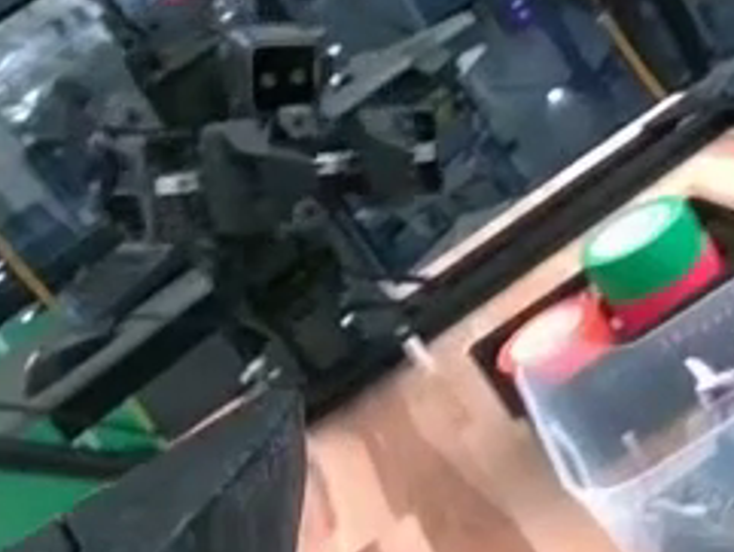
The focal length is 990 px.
Between the spot at pixel (x=108, y=193) and the spot at pixel (x=394, y=1), which is nearer the lens? The spot at pixel (x=108, y=193).
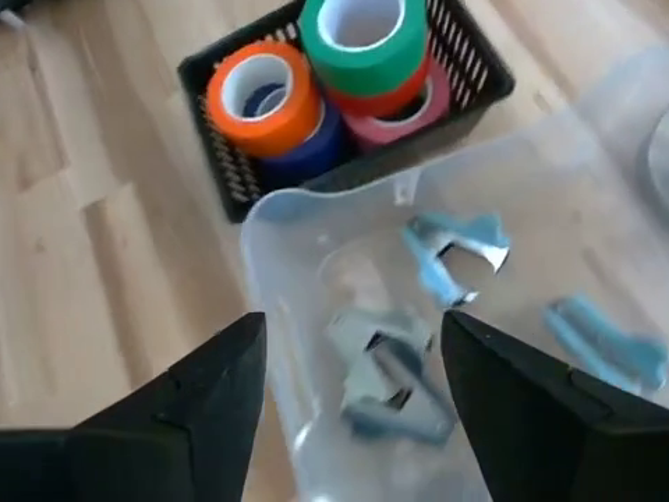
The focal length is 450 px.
Between the spot at pixel (x=278, y=460) and the spot at pixel (x=158, y=162), which is nearer the lens? The spot at pixel (x=278, y=460).
